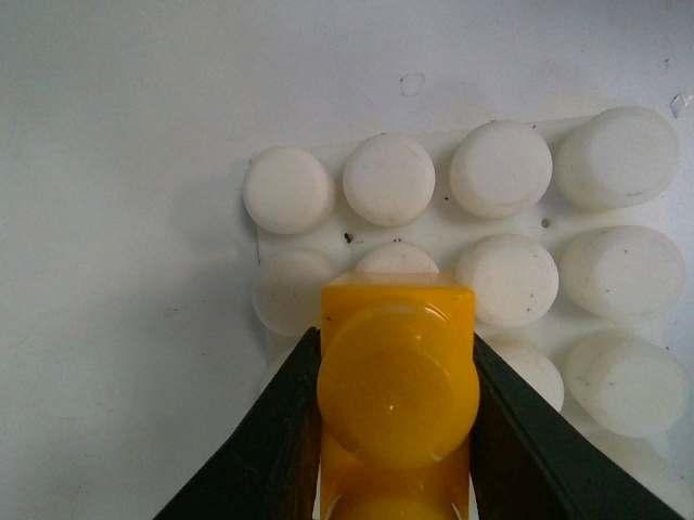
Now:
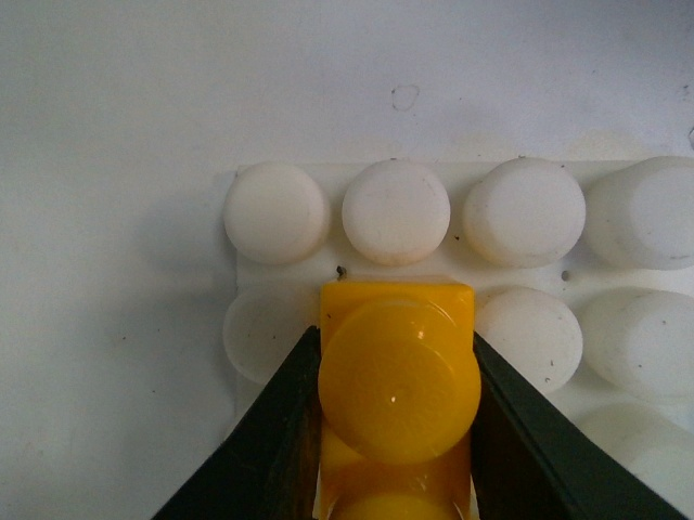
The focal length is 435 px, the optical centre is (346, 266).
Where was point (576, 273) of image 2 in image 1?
[554, 219]
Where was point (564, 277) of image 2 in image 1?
[544, 224]
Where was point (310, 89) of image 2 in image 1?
[308, 78]
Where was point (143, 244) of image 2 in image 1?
[177, 228]
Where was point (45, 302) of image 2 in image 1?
[99, 286]
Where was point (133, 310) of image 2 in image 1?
[174, 286]
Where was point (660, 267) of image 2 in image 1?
[619, 204]
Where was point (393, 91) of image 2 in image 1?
[380, 72]
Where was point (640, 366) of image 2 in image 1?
[607, 291]
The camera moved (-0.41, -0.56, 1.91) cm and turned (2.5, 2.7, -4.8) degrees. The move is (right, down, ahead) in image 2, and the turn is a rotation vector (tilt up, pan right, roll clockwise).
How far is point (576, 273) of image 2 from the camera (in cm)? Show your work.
In image 1: (554, 219)
Lens distortion: small
With the camera's turn undone = (554, 219) rotated by (-2.5, -2.7, 4.8) degrees = (531, 255)
Shift in x = 531 − 576 = -45 px
Pixels from centre = 531 − 346 = 185 px
Depth = (focal length × move right − pixels from centre × move ahead) ÷ shift = (435 × (-0.41) − 185 × 1.91) ÷ (-45) = (-178.35 − 353.35) ÷ (-45) = -531.7 ÷ (-45) = 11.8 cm
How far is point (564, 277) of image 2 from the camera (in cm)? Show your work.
In image 1: (544, 224)
Lens distortion: small
With the camera's turn undone = (544, 224) rotated by (-2.5, -2.7, 4.8) degrees = (521, 259)
Shift in x = 521 − 564 = -43 px
Pixels from centre = 521 − 346 = 175 px
Depth = (focal length × move right − pixels from centre × move ahead) ÷ shift = (435 × (-0.41) − 175 × 1.91) ÷ (-43) = (-178.35 − 334.25) ÷ (-43) = -512.6 ÷ (-43) = 11.9 cm
